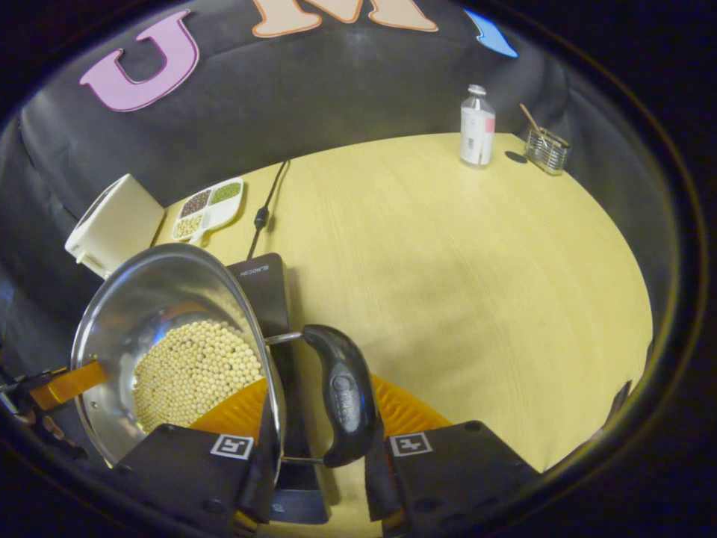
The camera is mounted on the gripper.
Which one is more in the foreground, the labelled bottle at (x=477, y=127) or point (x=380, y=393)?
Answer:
point (x=380, y=393)
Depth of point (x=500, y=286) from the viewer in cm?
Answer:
24.5
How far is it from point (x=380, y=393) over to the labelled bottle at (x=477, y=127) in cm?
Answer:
43.1
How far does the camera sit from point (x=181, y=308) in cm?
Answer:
18.0
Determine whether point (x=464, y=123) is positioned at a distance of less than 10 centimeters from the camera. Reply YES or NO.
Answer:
NO
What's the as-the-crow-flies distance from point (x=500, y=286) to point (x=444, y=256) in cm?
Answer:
8.1
